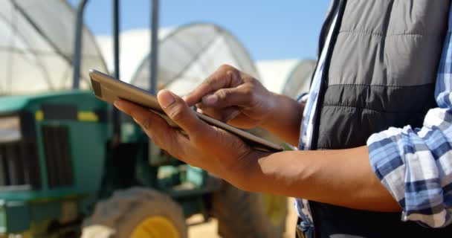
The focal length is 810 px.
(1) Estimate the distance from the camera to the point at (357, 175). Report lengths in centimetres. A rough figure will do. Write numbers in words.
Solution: Eighty-five centimetres.
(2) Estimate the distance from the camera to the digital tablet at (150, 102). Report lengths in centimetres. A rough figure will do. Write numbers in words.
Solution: Ninety-one centimetres.
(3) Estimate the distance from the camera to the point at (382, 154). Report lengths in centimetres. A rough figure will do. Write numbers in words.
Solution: Eighty-three centimetres.
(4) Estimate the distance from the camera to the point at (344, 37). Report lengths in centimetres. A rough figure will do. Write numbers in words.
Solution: Ninety-four centimetres.
